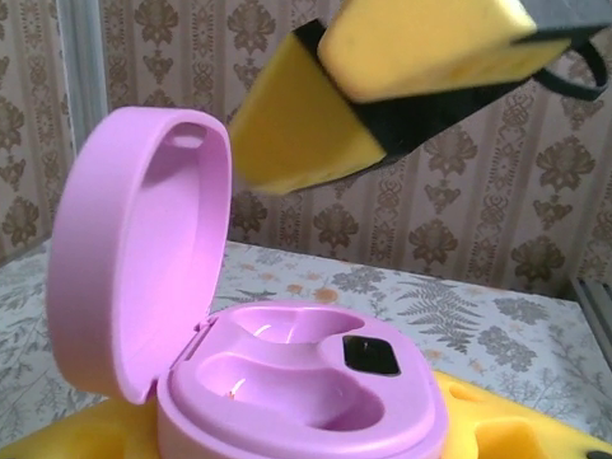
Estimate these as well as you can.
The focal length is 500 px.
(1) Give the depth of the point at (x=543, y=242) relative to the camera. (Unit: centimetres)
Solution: Depth: 67.2cm.
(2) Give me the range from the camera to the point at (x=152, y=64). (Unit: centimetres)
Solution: Looks like 70.9cm.
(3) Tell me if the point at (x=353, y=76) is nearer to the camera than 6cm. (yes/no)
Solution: No.
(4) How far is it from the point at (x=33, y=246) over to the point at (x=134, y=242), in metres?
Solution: They're about 0.703m apart.
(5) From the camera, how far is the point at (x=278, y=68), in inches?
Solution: It's 6.7in away.
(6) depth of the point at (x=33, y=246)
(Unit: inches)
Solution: Close to 26.8in.
